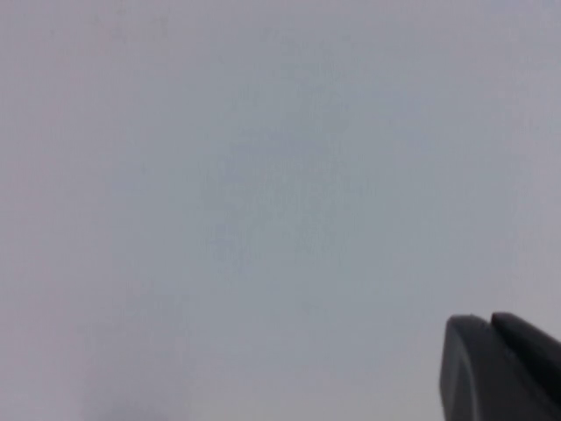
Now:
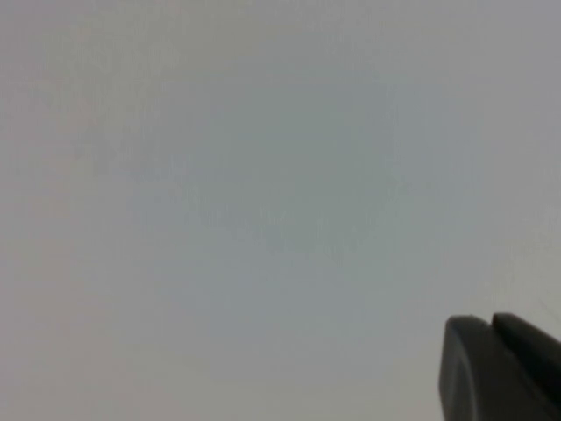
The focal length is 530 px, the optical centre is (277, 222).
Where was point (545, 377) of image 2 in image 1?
on the gripper
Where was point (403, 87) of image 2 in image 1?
out of view
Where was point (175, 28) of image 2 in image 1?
out of view
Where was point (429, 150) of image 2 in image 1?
out of view
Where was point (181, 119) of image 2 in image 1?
out of view
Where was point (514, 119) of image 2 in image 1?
out of view
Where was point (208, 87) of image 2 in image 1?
out of view
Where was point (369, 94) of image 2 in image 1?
out of view
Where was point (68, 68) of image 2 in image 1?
out of view
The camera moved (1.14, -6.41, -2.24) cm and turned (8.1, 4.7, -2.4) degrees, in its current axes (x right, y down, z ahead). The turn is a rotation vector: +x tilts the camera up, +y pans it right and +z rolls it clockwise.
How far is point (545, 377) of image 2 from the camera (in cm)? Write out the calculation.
In image 1: it moves with the camera, so can't triangulate
Depth ≈ 8.8 cm
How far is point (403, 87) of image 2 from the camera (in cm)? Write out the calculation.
In image 1: out of view, so can't triangulate
Depth ≈ 33.9 cm
